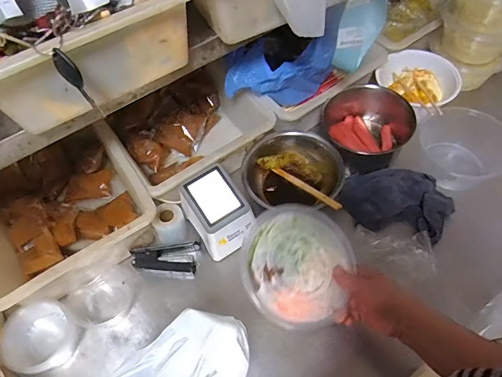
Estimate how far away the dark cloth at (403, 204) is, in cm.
71.3
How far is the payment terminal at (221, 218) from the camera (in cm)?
68.1
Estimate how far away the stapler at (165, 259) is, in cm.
67.9
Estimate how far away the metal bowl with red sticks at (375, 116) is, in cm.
76.7
